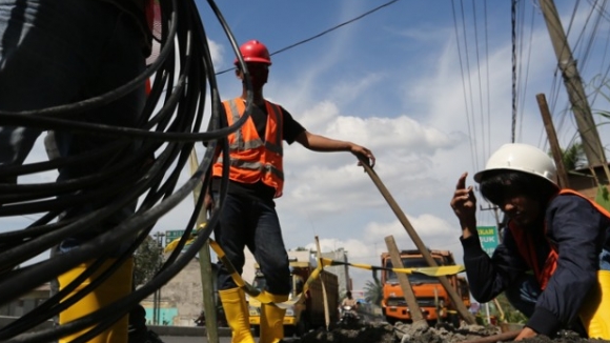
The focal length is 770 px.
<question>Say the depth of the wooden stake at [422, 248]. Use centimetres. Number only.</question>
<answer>356.5</answer>
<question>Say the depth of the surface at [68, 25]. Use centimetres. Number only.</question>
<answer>174.9</answer>
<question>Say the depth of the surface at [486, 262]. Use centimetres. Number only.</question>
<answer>319.3</answer>
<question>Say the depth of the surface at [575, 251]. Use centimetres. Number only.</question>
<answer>253.8</answer>
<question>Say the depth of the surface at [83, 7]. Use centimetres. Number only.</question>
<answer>178.7</answer>
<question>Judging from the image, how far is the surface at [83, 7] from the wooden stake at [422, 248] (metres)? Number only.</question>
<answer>2.370</answer>
